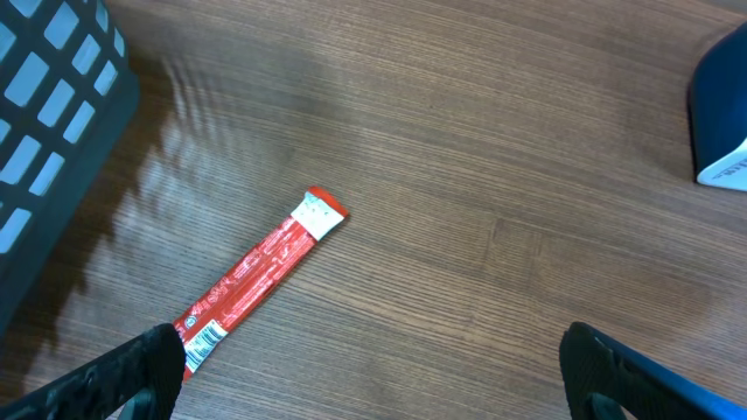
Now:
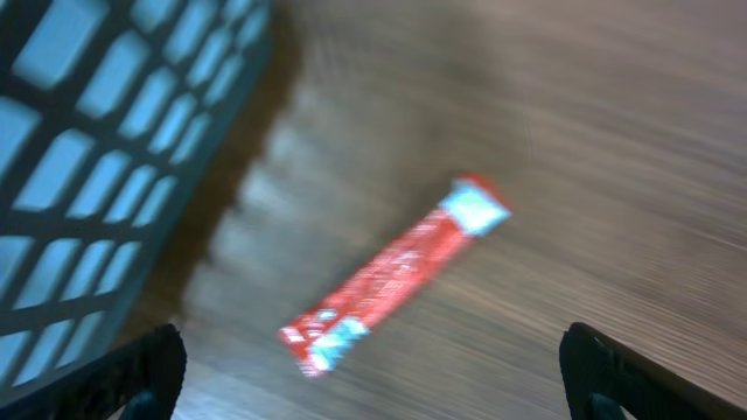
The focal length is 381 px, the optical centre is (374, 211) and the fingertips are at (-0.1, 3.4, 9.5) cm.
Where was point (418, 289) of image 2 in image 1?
[273, 289]
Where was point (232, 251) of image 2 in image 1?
[105, 275]
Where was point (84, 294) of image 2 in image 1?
out of view
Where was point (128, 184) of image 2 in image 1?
out of view
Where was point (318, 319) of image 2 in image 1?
[184, 326]
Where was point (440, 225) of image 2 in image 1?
[292, 231]
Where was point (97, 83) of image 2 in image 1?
out of view
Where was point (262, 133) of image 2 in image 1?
[136, 168]
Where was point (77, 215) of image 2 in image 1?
out of view
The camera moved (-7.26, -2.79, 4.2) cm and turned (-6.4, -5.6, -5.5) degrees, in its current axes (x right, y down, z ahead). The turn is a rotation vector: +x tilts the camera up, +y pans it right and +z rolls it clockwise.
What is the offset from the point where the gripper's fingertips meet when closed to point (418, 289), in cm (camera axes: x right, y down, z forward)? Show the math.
Same point in image 1: (273, 289)
Lens distortion: small
Corrected for the turn = (273, 289) rotated by (6.4, 5.6, 5.5) degrees = (308, 236)
Disparity in x = 308 - 418 = -110 px
Pixels from centre = 308 - 374 = -66 px
Depth = (focal length * move right - pixels from centre * move ahead) / disparity = (381 * (-7.26) - (-66) * 4.2) / (-110) = (-2766.06 - (-277.2)) / (-110) = -2488.86 / (-110) = 22.6 cm
Right of the camera = (x - centre x) * depth / focal length = (418 - 374) * 22.6 / 381 = 2.6 cm
Down from the camera = (y - centre y) * depth / focal length = (289 - 211) * 22.6 / 381 = 4.6 cm
Offset = (right, down, depth) - fingertips = (2.6, 4.6, 22.6) - (-0.1, 3.4, 9.5) = (2.7, 1.2, 13.1) cm
Between the fingers? no
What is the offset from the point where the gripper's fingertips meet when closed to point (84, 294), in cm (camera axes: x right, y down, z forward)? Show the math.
Same point in image 1: out of view, so can't triangulate
Depth: about 16.8 cm
Right of the camera: about -13.0 cm
Down from the camera: about 3.7 cm
Offset = (right, down, depth) - fingertips = (-13.0, 3.7, 16.8) - (-0.1, 3.4, 9.5) = (-12.9, 0.3, 7.3) cm
Between the fingers? no
